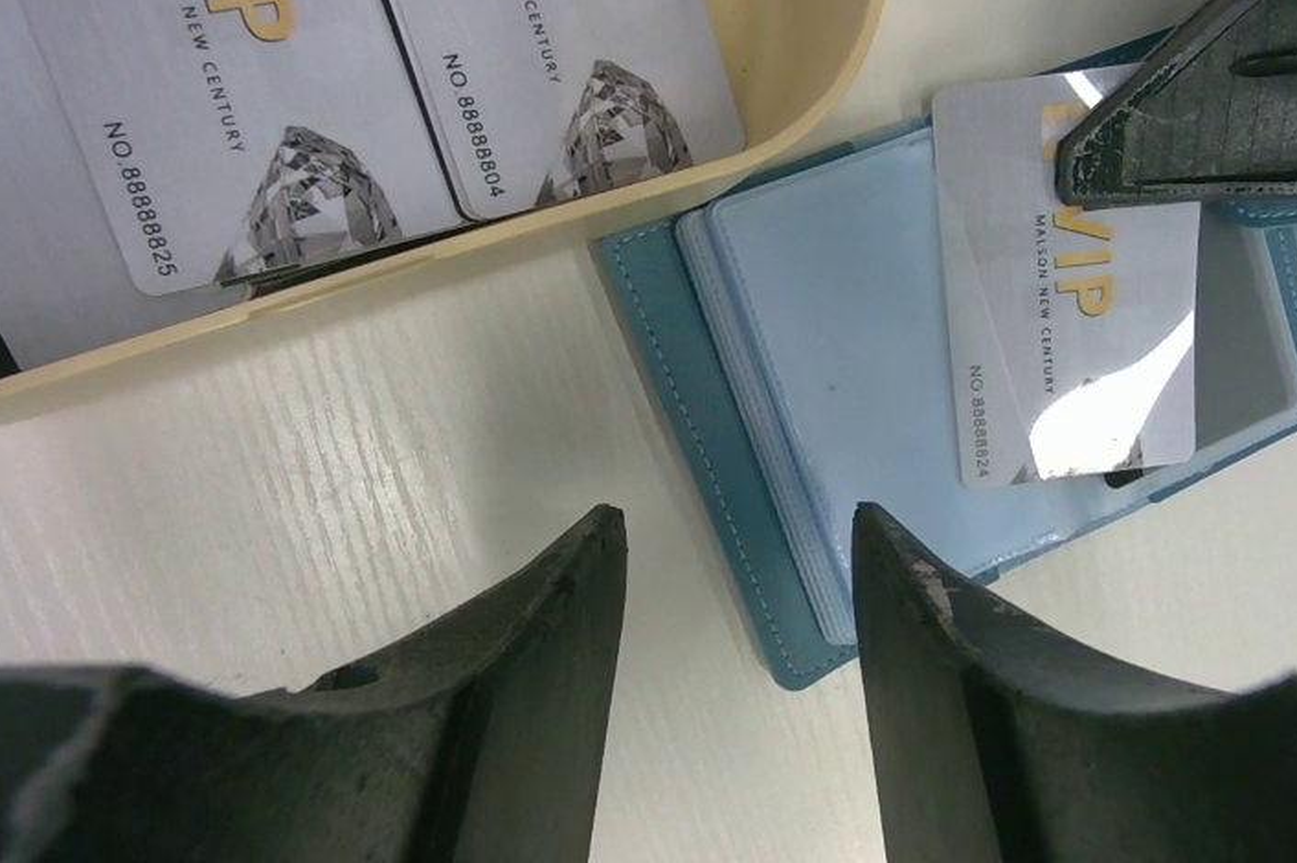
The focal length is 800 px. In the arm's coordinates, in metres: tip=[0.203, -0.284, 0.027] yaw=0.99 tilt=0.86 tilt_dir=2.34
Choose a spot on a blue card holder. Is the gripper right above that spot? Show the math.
Blue card holder: pixel (781, 289)
Where the gripper would land: (721, 513)
Gap right in the picture ≈ 0.011 m
Gap up in the picture ≈ 0.045 m
Picture right, in the arm's axes = (cos(yaw), sin(yaw)) = (cos(0.99), sin(0.99)) = (0.549, 0.836)
Picture up, in the arm's axes = (-sin(yaw), cos(yaw)) = (-0.836, 0.549)
Move = gap right * picture right + gap up * picture up = 0.011 * (0.549, 0.836) + 0.045 * (-0.836, 0.549) = (-0.032, 0.034) m
New position = tip + move = (0.203, -0.284) + (-0.032, 0.034) = (0.171, -0.250) m
Distance to move = sqrt((-0.032)^2 + 0.034^2) = 0.047 m
Lined up (within 0.02 m)? 0.047 >= 0.02, so no
